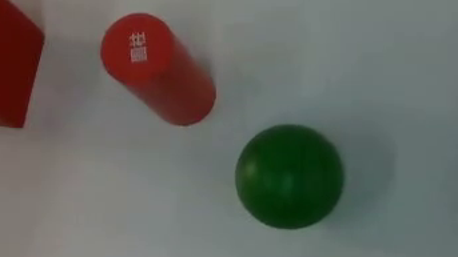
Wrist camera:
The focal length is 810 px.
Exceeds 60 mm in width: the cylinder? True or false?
False
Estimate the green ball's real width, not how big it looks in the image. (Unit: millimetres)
Roughly 44 mm
